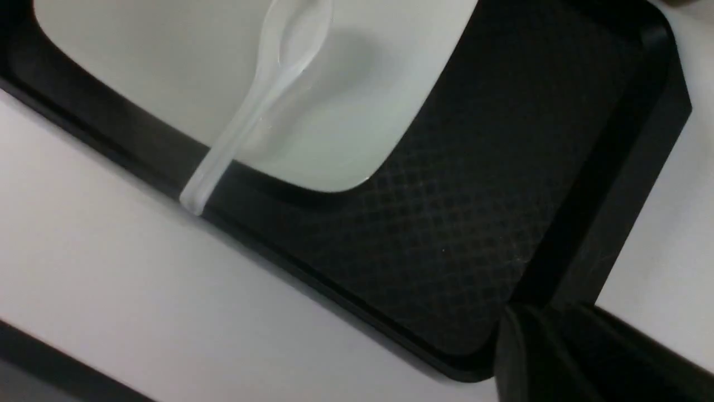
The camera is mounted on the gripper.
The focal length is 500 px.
**Under 30 inches from the camera, the spot at pixel (597, 213)?**
Yes.

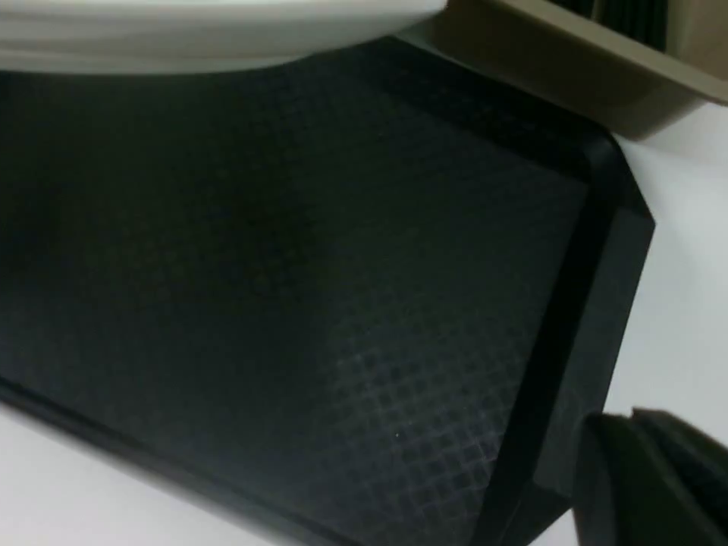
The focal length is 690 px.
**Under 8 inches from the camera, the spot at pixel (605, 208)?**
No.

